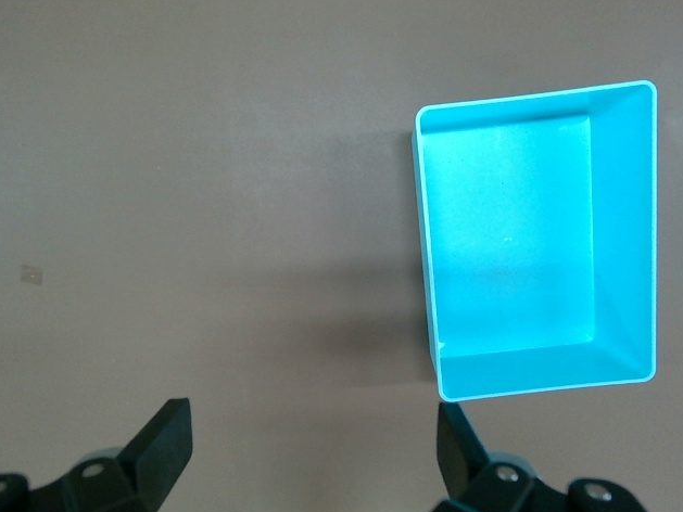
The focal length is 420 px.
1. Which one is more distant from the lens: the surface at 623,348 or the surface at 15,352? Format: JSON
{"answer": "surface at 15,352"}
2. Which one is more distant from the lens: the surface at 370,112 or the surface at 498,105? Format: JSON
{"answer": "surface at 370,112"}
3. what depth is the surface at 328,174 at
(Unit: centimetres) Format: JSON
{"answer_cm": 53.0}
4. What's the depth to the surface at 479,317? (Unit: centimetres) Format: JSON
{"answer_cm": 55.0}
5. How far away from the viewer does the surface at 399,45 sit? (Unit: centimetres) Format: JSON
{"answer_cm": 50.7}
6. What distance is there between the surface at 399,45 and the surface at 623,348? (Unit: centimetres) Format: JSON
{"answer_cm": 45.5}
